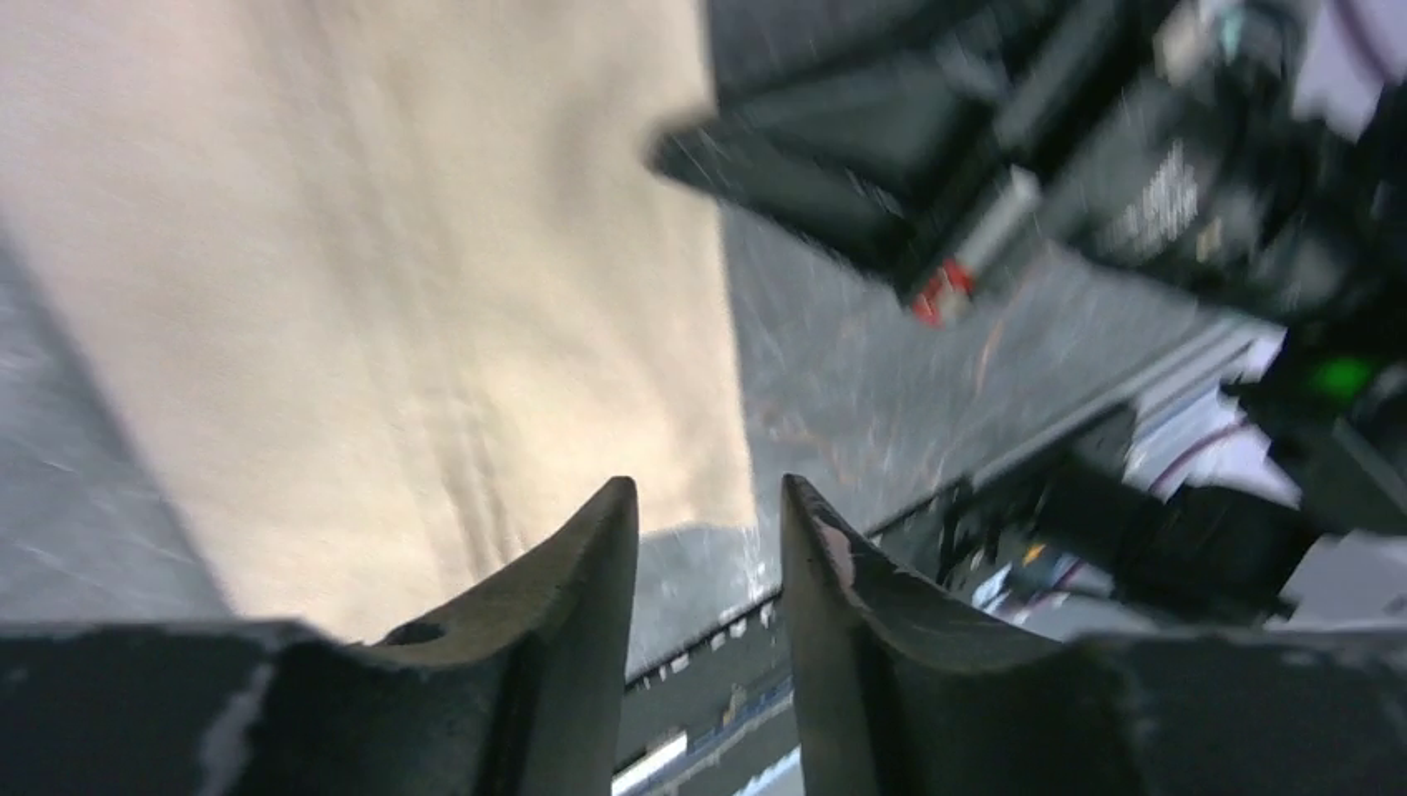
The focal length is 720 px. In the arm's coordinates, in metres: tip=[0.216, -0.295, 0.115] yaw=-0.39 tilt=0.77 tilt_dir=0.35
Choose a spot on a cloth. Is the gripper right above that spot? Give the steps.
Cloth: at (384, 281)
Spot straight below the gripper: (517, 357)
Gap right in the image ≈ -0.035 m
Gap up in the image ≈ 0.030 m
Image right, in the arm's axes = (cos(yaw), sin(yaw)) = (cos(-0.39), sin(-0.39)) = (0.925, -0.380)
Image up, in the arm's axes = (-sin(yaw), cos(yaw)) = (0.380, 0.925)
Move = gap right · image right + gap up · image up = -0.035 · (0.925, -0.380) + 0.030 · (0.380, 0.925) = (-0.021, 0.041) m
New position = tip + move = (0.216, -0.295) + (-0.021, 0.041) = (0.195, -0.254) m
Length of the move = √((-0.021)² + 0.041²) = 0.046 m
Lined up (within 0.02 m)? 0.046 ≥ 0.02, so no
